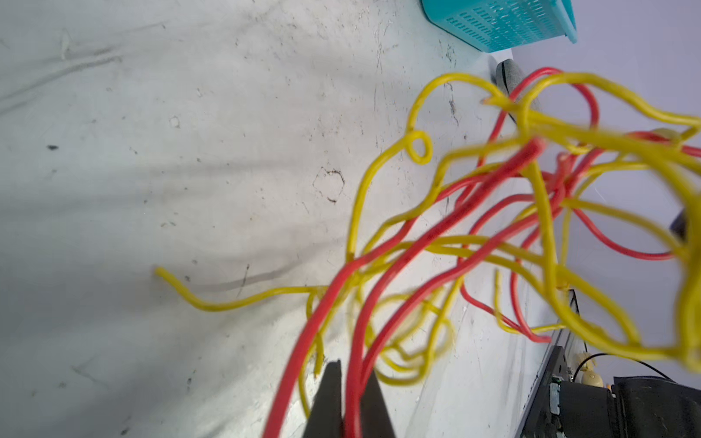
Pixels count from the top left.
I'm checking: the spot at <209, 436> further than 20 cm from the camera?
No.

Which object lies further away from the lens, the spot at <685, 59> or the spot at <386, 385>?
spot at <685, 59>

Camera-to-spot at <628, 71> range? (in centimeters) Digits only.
51.8

